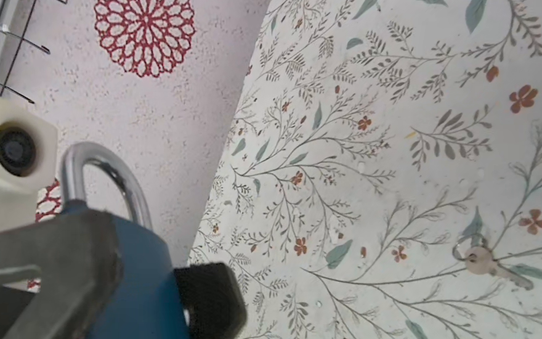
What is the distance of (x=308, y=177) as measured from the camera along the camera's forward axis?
18.50 inches

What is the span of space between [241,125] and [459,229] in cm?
35.8

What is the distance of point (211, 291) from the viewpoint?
106 millimetres

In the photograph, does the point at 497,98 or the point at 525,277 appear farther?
the point at 497,98

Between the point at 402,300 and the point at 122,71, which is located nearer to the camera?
the point at 402,300

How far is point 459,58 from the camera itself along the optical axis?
378mm

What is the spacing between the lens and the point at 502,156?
0.326 meters

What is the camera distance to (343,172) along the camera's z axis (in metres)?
0.434

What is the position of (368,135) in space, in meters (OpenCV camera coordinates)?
(0.083, -0.029, 0.425)

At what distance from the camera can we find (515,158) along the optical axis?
1.049ft

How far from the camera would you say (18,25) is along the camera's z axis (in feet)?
1.699

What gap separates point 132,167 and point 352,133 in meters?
0.365

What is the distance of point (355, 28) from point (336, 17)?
0.137 feet

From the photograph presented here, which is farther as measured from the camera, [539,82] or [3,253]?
[539,82]

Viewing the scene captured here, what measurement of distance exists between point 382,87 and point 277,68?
198mm

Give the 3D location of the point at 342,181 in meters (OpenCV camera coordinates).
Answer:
(0.062, 0.012, 0.431)

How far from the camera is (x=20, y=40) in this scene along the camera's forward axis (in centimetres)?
50.5

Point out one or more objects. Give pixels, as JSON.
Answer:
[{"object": "blue padlock", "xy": [135, 317]}]
